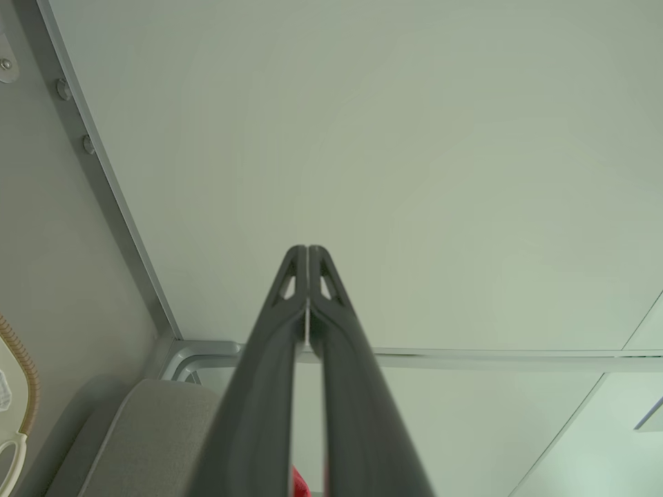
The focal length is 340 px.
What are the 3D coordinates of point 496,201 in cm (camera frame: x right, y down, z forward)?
(29.1, -8.5, 61.6)

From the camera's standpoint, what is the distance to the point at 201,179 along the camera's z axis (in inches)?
24.10

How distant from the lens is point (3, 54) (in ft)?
1.241

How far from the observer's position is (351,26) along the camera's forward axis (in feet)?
1.518

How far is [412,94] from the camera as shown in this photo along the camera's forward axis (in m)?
0.514

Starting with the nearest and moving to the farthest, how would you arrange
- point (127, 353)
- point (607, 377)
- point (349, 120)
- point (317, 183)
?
point (349, 120)
point (317, 183)
point (127, 353)
point (607, 377)

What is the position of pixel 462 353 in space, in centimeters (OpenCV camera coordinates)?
(33.1, 26.3, 88.7)

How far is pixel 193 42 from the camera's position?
0.474 meters

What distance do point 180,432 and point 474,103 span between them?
720 millimetres

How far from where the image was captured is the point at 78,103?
526mm

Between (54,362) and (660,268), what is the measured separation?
3.793 ft

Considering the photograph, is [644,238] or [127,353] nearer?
[644,238]

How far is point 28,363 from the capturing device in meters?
0.357

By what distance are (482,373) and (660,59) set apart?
0.739m

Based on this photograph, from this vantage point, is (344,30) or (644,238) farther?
(644,238)

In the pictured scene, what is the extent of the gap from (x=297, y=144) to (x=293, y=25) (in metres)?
0.176

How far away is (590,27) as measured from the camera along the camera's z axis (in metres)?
0.448

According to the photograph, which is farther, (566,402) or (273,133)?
(566,402)

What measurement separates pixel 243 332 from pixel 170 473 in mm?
389

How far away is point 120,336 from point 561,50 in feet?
3.224

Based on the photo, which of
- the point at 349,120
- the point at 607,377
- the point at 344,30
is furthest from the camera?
the point at 607,377

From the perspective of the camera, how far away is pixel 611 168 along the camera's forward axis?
56.2cm

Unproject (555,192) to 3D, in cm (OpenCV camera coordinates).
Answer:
(38.0, -9.6, 59.5)
